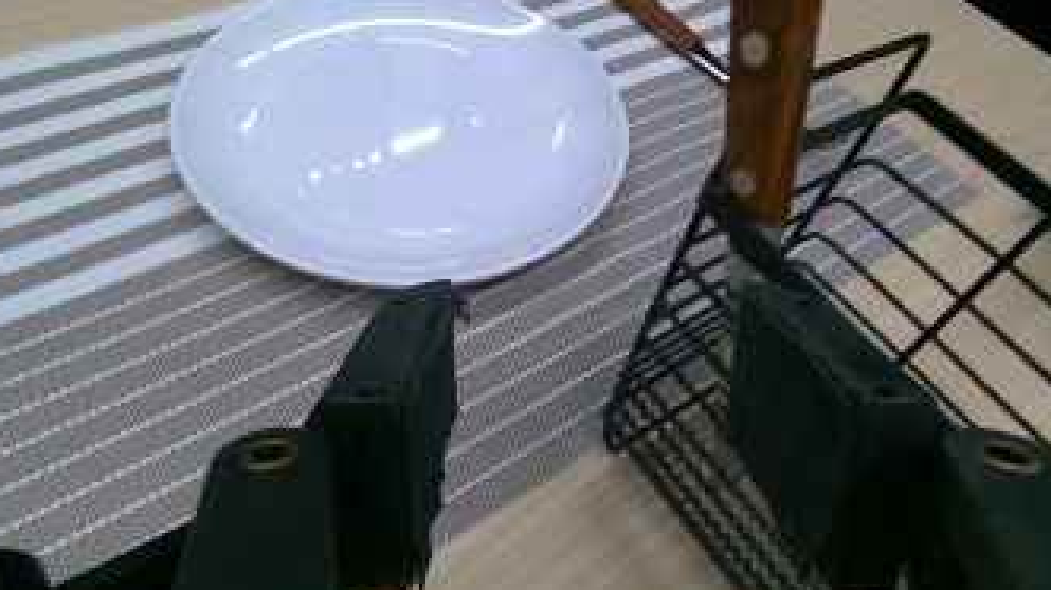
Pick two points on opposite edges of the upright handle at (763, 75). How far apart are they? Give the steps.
True size ~ 1.3 cm
Edge pixels: (732, 73), (808, 78)
Size in the image = sqrt((808 - 732)**2 + (78 - 73)**2) = 76 px
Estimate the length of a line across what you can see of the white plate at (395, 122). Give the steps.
True size ~ 19.7 cm
Edge pixels: (173, 133), (627, 133)
Size in the image = 627 - 173 = 454 px
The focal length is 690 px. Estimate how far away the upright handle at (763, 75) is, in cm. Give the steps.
Distance from the camera = focal length * true size / size in the image = 690 * 1.3 / 76 = 11.8 cm
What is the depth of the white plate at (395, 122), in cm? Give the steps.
Distance from the camera = focal length * true size / size in the image = 690 * 19.7 / 454 = 29.9 cm
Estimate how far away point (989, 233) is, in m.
0.35
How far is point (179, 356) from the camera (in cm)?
24.8
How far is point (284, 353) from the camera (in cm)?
25.4
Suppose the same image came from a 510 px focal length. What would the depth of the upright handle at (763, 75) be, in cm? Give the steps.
Distance from the camera = focal length * true size / size in the image = 510 * 1.3 / 76 = 8.7 cm
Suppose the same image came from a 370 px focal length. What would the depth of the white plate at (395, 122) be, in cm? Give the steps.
Distance from the camera = focal length * true size / size in the image = 370 * 19.7 / 454 = 16.1 cm
